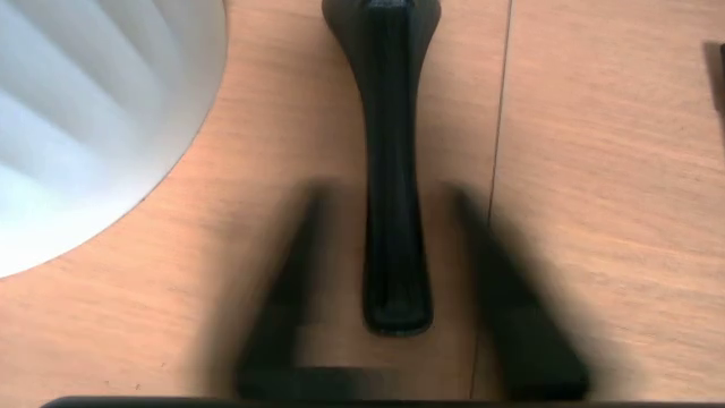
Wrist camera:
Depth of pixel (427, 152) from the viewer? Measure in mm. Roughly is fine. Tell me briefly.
It's 170 millimetres away.

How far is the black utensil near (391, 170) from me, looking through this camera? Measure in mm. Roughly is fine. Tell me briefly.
It's about 123 millimetres away.

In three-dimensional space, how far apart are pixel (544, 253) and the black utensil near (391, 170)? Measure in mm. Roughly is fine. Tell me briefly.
roughly 83 millimetres

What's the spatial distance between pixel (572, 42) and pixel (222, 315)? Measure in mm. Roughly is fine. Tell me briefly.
approx 219 millimetres

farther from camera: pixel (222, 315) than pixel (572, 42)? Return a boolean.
False

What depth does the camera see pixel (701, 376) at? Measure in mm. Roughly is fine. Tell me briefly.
Looks like 144 millimetres.

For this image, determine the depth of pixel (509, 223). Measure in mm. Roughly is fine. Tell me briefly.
Looks like 161 millimetres.

